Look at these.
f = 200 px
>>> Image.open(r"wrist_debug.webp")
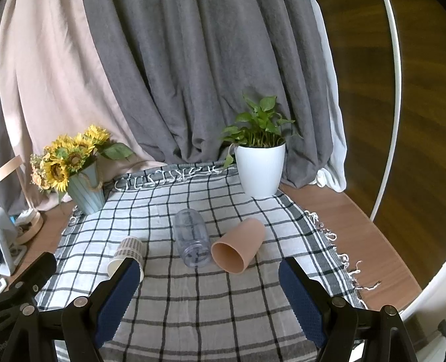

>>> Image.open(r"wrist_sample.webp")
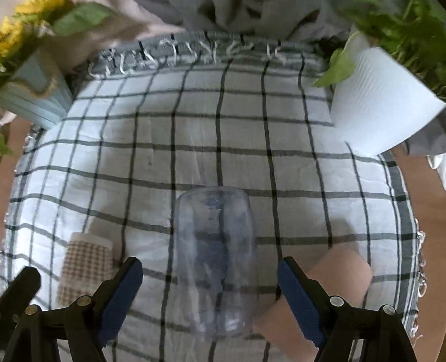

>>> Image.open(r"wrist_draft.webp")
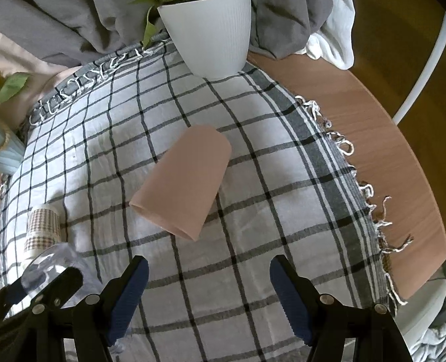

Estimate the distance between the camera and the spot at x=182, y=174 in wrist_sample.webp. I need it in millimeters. Around 235mm.
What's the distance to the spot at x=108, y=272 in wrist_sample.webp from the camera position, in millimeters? The camera is 167mm from the spot at x=108, y=272 in wrist_sample.webp.
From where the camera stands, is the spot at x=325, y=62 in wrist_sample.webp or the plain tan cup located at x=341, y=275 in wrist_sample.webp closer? The closer one is the plain tan cup located at x=341, y=275 in wrist_sample.webp.
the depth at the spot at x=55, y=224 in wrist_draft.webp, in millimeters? The depth is 214mm.
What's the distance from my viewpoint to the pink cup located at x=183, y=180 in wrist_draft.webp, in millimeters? Close to 175mm.
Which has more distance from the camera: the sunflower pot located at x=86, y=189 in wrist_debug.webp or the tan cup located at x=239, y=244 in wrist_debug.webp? The more distant is the sunflower pot.
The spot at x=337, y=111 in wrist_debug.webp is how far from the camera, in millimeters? Maybe 511mm.
